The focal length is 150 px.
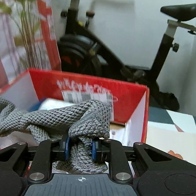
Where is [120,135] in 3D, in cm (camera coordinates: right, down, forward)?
(5.0, 8.0, 30.8)

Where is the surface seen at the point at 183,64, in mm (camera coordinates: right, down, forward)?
(662, -252, 964)

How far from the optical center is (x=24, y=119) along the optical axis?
15.4 cm

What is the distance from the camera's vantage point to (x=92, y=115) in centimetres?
12.7

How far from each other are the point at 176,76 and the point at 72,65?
0.805 metres

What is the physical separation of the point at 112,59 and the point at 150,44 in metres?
0.348

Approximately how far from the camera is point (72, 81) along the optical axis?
1.065ft

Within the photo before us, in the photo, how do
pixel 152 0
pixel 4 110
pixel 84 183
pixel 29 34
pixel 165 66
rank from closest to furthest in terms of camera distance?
pixel 84 183, pixel 4 110, pixel 29 34, pixel 152 0, pixel 165 66

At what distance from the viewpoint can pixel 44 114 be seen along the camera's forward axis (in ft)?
0.478

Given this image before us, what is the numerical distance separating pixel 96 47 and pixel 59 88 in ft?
1.869

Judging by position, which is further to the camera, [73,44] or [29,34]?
[73,44]

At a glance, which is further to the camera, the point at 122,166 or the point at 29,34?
the point at 29,34

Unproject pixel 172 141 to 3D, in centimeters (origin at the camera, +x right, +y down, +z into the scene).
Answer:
(18.6, 10.6, 31.7)

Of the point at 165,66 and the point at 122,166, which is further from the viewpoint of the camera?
the point at 165,66

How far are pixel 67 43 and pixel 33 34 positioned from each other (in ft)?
0.950

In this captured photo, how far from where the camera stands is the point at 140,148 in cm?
9.1

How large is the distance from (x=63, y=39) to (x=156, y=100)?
0.743 metres

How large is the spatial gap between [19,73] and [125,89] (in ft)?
1.685

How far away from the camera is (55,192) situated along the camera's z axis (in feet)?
0.160

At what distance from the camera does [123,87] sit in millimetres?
294

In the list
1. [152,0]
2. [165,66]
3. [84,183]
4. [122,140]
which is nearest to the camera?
[84,183]

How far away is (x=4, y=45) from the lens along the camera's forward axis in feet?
1.560

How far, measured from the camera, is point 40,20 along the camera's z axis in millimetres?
619
